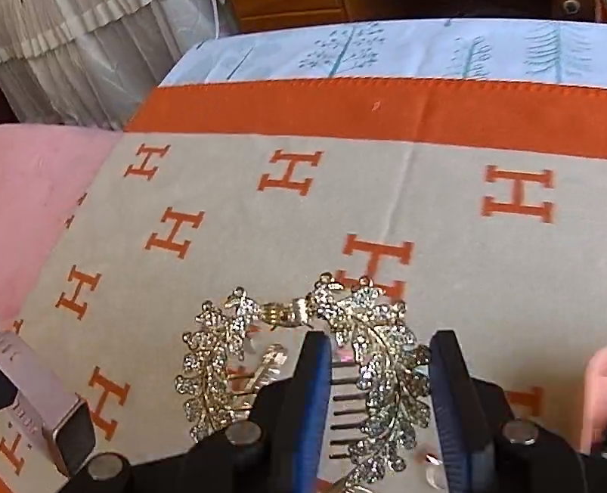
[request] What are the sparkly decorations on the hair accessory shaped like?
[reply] They are shaped like small leaves on curving sprigs.
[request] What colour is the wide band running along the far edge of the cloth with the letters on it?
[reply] The wide band is orange.
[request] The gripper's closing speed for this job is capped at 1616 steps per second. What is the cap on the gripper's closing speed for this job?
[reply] The closing speed is capped at 1616 steps per second.
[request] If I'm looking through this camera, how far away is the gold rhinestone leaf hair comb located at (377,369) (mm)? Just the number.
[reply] 122
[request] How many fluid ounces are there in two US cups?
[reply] 16 fluid ounces
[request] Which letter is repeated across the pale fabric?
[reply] The letter H is repeated across the pale fabric.
